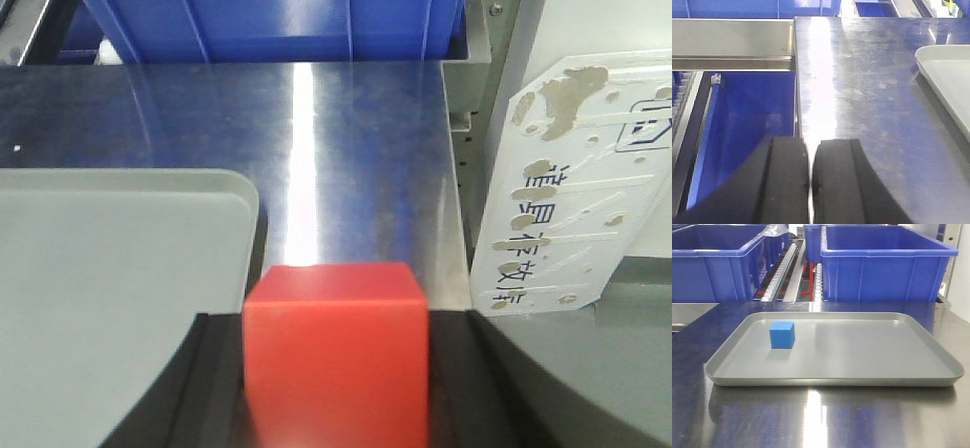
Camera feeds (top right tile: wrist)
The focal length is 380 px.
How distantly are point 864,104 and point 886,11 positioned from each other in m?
0.317

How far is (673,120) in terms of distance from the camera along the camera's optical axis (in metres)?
1.132

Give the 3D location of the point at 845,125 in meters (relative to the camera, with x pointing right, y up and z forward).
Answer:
(0.022, -0.012, 0.341)

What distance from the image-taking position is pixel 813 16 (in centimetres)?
57.9

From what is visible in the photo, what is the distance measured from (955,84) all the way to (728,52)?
35.0 cm

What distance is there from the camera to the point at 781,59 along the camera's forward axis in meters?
0.611

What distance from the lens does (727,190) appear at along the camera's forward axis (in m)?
0.086

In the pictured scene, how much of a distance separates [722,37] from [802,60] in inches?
7.71

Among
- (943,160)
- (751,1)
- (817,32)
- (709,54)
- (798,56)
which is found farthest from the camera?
(709,54)

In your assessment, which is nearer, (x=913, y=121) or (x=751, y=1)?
(x=913, y=121)

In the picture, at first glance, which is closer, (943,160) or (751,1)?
(943,160)

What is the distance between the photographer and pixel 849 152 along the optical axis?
10.9cm

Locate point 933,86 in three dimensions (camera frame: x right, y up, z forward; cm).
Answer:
(11.1, 2.6, 38.1)

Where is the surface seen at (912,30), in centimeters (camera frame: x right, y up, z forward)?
(12.5, 11.1, 52.1)

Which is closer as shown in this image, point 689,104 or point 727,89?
point 727,89

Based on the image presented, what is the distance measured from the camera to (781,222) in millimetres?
83

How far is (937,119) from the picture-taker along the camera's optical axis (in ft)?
1.163

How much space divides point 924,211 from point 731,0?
41.2cm

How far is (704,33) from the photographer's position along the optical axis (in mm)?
565

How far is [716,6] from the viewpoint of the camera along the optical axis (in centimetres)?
54.9

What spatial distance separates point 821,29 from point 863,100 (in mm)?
175

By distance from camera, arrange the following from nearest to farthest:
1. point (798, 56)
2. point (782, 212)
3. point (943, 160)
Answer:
point (782, 212), point (943, 160), point (798, 56)

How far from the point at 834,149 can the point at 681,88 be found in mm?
1246
